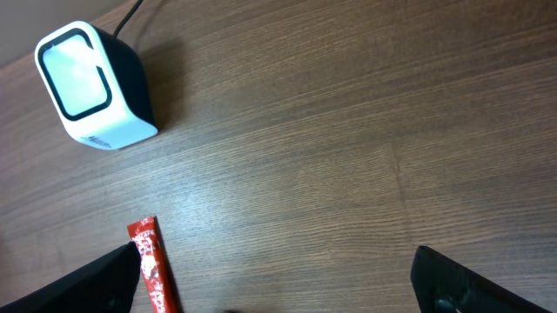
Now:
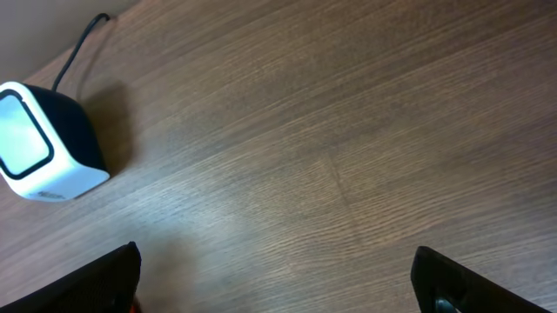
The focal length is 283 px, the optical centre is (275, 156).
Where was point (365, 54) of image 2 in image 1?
[451, 44]
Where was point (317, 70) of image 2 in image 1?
[393, 54]
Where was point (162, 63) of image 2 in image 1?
[226, 25]
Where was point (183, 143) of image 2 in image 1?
[237, 110]
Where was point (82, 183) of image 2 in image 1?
[130, 135]
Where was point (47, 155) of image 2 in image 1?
[105, 100]
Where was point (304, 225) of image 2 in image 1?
[353, 213]
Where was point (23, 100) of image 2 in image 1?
[89, 41]
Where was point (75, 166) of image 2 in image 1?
[128, 116]
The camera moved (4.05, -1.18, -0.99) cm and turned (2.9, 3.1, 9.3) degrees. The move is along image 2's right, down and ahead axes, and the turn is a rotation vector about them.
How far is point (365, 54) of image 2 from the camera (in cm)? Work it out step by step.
Same point in image 1: (451, 44)
Lens distortion: small
Without the rotation = (451, 44) rotated by (-2.9, -3.1, -9.3) degrees = (409, 39)
Disparity in x = 409 - 365 = 44 px
Pixels from centre = 409 - 275 = 134 px
Depth = (focal length * move right - pixels from centre * move ahead) / disparity = (283 * 4.05 - 134 * (-0.99)) / 44 = (1146.15 - (-132.66)) / 44 = 1278.81 / 44 = 29.1 cm
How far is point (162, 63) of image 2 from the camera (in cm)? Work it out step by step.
Same point in image 1: (226, 25)
Lens distortion: small
Without the rotation = (226, 25) rotated by (-2.9, -3.1, -9.3) degrees = (192, 51)
Disparity in x = 192 - 162 = 30 px
Pixels from centre = 192 - 275 = -83 px
Depth = (focal length * move right - pixels from centre * move ahead) / disparity = (283 * 4.05 - (-83) * (-0.99)) / 30 = (1146.15 - 82.17) / 30 = 1063.98 / 30 = 35.5 cm
